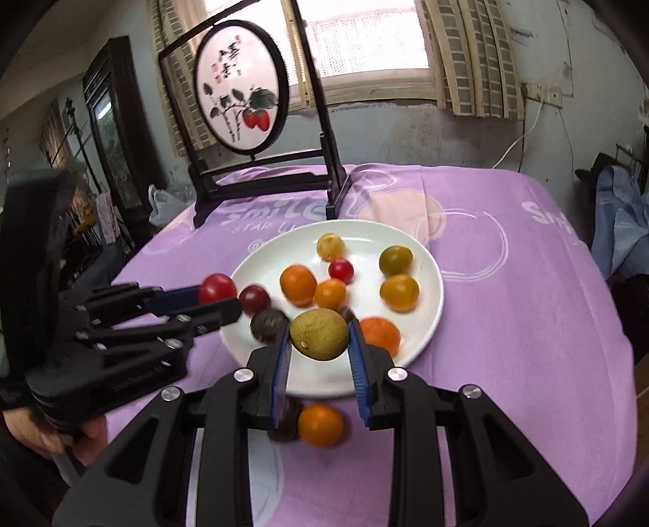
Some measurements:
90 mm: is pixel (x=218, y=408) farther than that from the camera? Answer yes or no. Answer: no
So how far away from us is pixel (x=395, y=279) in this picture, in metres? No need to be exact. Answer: 0.25 m
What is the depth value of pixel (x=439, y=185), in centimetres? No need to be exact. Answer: 41 cm
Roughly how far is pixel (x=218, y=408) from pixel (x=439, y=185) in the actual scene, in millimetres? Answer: 474 mm
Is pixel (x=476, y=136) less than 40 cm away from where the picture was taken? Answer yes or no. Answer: no
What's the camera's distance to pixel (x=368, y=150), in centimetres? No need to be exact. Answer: 99 cm
